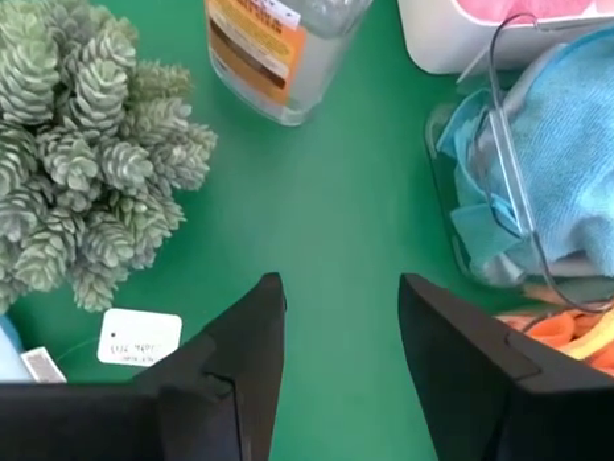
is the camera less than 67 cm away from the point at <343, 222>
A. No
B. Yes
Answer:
B
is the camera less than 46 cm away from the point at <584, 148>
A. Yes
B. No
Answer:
A
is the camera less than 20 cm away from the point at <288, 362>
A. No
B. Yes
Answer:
A
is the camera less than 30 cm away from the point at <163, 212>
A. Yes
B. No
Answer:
A
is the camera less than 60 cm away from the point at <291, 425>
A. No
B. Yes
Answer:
B
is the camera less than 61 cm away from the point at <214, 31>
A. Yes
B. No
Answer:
A
